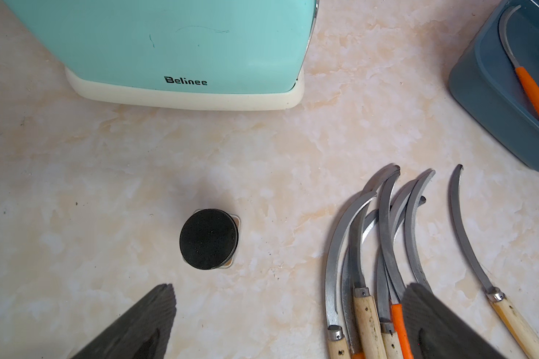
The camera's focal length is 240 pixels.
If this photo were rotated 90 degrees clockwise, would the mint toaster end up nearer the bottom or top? Top.
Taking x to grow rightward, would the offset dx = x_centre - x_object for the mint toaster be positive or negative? Positive.
